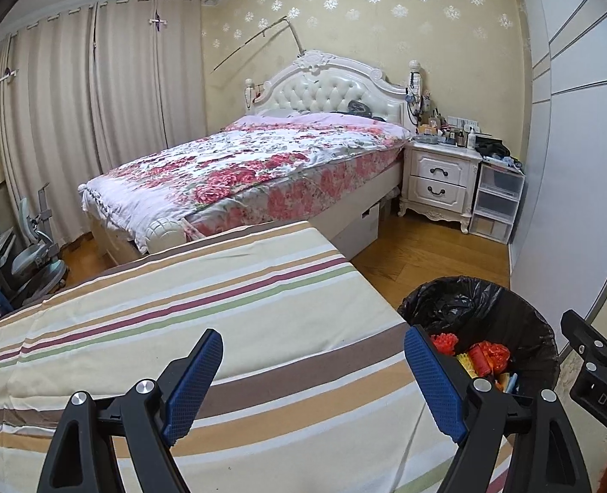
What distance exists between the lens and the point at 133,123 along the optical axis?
6.949ft

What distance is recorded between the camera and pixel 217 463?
0.449 feet

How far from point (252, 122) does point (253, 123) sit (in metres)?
0.05

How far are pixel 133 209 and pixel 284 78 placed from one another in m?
2.31

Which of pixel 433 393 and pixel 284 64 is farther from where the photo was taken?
pixel 284 64

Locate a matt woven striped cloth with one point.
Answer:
[231,317]

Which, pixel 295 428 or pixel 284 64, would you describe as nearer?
pixel 295 428

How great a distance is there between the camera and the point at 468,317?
0.36 m

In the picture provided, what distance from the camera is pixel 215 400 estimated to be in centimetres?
18.5

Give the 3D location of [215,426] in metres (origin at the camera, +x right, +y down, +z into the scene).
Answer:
(-0.071, 0.141, 0.164)

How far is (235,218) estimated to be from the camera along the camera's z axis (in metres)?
0.69

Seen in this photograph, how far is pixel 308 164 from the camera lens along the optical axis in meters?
0.91

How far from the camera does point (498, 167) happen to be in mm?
1290

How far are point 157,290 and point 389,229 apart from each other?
159.2 centimetres

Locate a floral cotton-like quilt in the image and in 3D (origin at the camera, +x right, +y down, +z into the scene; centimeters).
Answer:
[256, 164], at (-15.3, -27.1, 82.8)

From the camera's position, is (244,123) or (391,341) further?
(244,123)

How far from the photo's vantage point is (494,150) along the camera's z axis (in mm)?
1301

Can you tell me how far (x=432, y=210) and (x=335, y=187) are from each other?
98.4 centimetres

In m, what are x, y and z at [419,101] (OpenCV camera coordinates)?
(0.868, -1.128, 1.658)

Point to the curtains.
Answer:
(94, 124)
